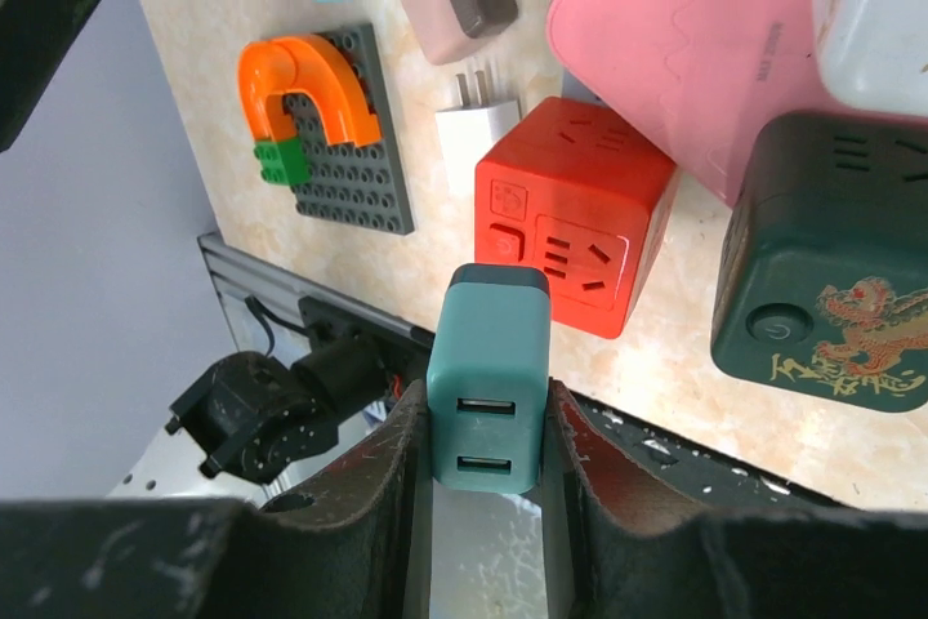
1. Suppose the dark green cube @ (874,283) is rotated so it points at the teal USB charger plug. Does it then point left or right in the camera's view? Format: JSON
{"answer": "left"}
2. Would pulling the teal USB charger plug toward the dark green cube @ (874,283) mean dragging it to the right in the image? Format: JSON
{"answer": "yes"}
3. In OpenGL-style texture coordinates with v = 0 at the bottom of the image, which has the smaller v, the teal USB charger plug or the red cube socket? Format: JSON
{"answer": "the teal USB charger plug"}
